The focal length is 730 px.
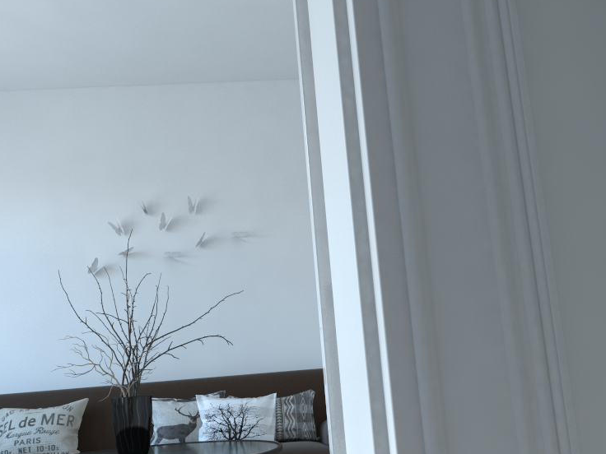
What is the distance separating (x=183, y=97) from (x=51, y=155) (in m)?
0.94

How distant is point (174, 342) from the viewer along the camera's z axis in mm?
4622

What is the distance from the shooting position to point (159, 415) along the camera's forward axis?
4.06 meters

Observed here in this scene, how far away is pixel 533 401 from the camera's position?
693 millimetres

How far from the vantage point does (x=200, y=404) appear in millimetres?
4080

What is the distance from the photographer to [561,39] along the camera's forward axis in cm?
83

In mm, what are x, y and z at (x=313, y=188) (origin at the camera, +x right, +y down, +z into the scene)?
(15, -54, 1040)

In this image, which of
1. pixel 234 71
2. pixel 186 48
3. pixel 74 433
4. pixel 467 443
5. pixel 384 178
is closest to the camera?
pixel 467 443

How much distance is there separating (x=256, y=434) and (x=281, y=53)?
7.66ft

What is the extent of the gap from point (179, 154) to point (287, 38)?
1078 mm

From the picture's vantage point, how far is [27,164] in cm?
479

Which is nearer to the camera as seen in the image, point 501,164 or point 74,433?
point 501,164

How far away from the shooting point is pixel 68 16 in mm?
3999

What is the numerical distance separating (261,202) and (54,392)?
1.73 meters

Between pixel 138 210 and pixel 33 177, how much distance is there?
71 centimetres

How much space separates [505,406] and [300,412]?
3.59 m

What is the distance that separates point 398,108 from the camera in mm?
739

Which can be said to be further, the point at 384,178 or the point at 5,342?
the point at 5,342

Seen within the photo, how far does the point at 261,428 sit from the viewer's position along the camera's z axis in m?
3.98

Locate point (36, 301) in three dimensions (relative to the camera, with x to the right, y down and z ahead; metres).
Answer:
(-1.68, 0.47, 4.61)

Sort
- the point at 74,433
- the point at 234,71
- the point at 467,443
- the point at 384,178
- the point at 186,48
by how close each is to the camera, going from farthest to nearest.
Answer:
the point at 234,71, the point at 186,48, the point at 74,433, the point at 384,178, the point at 467,443

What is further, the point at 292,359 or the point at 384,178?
the point at 292,359

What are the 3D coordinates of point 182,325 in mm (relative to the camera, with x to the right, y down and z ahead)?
(-768, 627, 4650)
